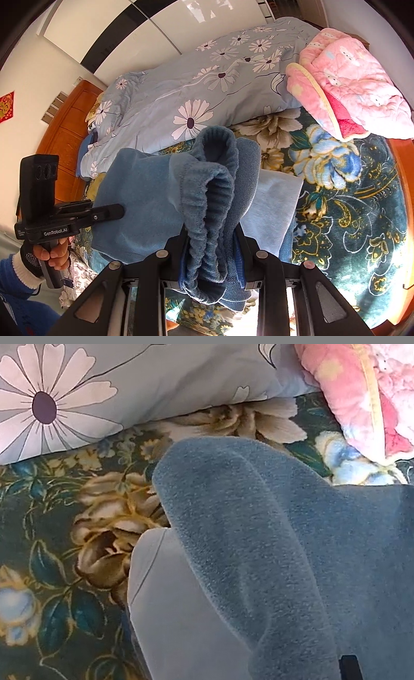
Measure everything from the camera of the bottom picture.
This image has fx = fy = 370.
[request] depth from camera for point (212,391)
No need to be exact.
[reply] 49 cm.
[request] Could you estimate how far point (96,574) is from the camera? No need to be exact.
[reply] 39 cm.
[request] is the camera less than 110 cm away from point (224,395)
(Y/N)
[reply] Y.
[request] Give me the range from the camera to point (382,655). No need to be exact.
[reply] 12 cm.
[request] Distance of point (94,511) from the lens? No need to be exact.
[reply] 43 cm.
